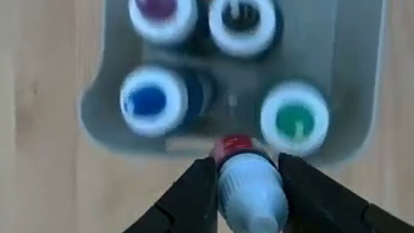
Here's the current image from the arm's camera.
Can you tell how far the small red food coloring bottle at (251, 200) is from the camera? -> That's 88mm.
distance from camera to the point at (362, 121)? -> About 178mm from the camera.
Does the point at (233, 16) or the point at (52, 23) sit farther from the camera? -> The point at (52, 23), by depth.
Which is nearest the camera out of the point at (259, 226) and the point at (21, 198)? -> The point at (259, 226), it seems.
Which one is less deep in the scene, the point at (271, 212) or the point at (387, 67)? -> Closer: the point at (271, 212)
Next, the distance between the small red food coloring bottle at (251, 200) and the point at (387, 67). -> About 188mm.
